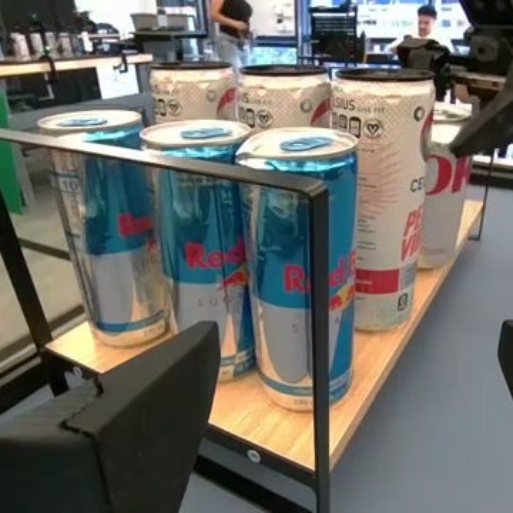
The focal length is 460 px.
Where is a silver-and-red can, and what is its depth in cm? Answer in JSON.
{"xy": [449, 168], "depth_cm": 32.3}
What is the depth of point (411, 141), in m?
0.25
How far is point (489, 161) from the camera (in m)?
0.79
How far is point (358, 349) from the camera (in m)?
0.29
